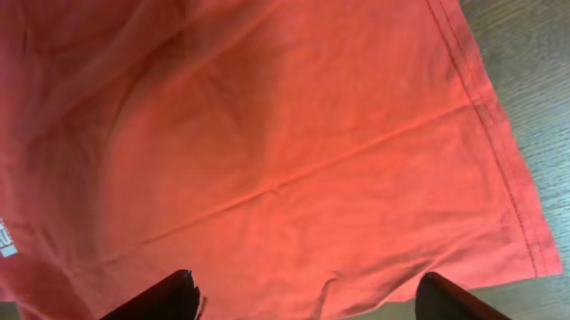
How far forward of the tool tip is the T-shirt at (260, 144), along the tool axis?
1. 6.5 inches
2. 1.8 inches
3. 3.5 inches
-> 1.
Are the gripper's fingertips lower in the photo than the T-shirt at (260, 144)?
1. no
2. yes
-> 2.
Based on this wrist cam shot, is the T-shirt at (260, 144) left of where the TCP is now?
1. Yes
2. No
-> 1.
